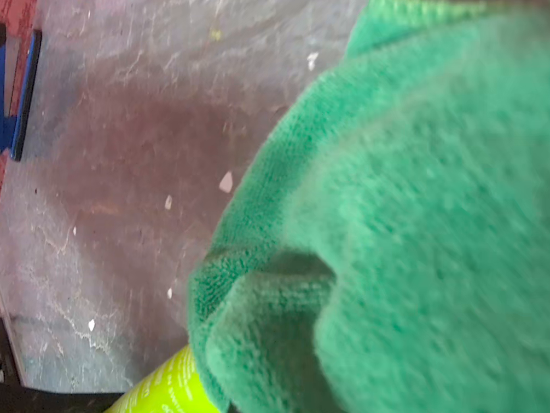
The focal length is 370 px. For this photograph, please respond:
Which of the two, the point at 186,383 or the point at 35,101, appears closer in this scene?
the point at 186,383

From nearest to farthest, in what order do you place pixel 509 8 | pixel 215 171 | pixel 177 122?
pixel 509 8 < pixel 215 171 < pixel 177 122

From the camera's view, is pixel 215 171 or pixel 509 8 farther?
pixel 215 171

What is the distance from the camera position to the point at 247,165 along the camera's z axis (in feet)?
0.50

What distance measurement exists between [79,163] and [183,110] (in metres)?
0.16

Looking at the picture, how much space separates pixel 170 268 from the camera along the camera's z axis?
0.612 ft

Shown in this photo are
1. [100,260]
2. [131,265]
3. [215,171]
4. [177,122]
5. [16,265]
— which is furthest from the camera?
[16,265]

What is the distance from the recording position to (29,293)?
0.36 meters

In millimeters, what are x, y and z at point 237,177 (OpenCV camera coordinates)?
(-16, -12, 157)

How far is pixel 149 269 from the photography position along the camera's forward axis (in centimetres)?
20.2

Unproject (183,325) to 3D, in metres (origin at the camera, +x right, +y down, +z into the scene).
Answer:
(-0.044, 0.053, 0.174)

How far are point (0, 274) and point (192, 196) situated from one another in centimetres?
43.9

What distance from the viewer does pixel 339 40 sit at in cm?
12.7

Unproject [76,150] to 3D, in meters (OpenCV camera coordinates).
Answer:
(-0.171, -0.045, 0.310)

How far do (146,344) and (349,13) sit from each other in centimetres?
17.4

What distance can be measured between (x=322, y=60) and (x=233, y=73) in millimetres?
51

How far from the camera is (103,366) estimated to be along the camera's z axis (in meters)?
0.23

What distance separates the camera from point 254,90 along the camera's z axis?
155mm

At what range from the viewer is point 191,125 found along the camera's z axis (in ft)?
0.62

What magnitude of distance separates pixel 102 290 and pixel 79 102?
16.7cm

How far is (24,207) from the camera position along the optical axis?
0.42 meters

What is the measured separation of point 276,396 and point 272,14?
0.442 feet

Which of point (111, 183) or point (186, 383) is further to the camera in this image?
point (111, 183)
